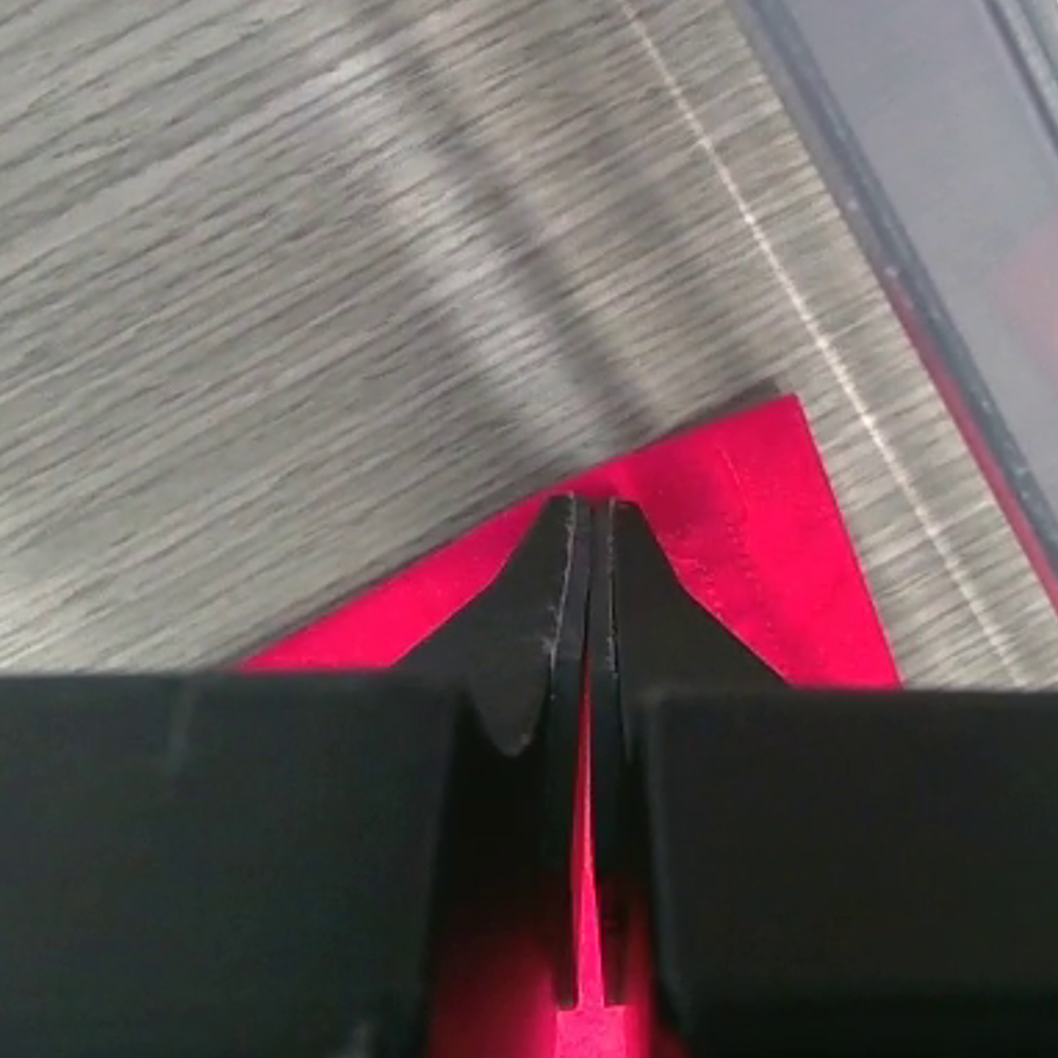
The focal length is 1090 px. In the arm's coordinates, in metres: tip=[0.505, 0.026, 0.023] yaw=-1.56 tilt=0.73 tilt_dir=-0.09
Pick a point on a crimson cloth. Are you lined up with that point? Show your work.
Crimson cloth: pixel (732, 491)
Spot straight below the gripper: (588, 523)
Offset right in the picture ~ 0.020 m
Offset up in the picture ~ 0.005 m
Picture right, in the arm's axes = (cos(yaw), sin(yaw)) = (cos(-1.56), sin(-1.56)) = (0.011, -1.000)
Picture up, in the arm's axes = (-sin(yaw), cos(yaw)) = (1.000, 0.011)
Move = offset right * picture right + offset up * picture up = 0.020 * (0.011, -1.000) + 0.005 * (1.000, 0.011) = (0.005, -0.020) m
New position = tip + move = (0.505, 0.026) + (0.005, -0.020) = (0.510, 0.006) m
Length of the move = sqrt(0.005**2 + (-0.020)**2) = 0.021 m
Lined up (within 0.02 m)? 0.021 >= 0.02, so no
